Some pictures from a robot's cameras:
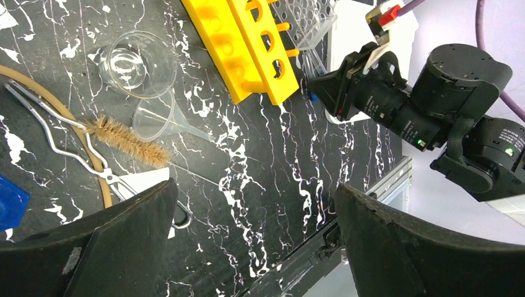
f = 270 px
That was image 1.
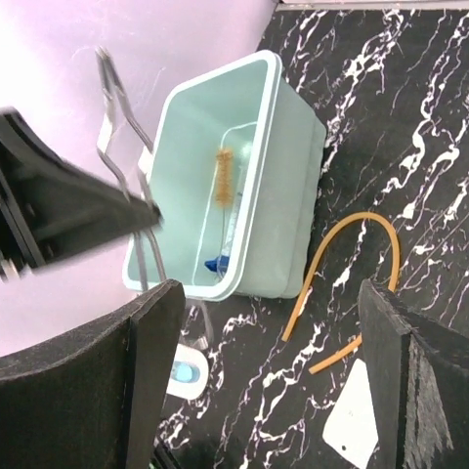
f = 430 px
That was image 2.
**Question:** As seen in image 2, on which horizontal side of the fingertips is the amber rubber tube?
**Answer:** right

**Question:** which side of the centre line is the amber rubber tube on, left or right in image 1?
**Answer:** left

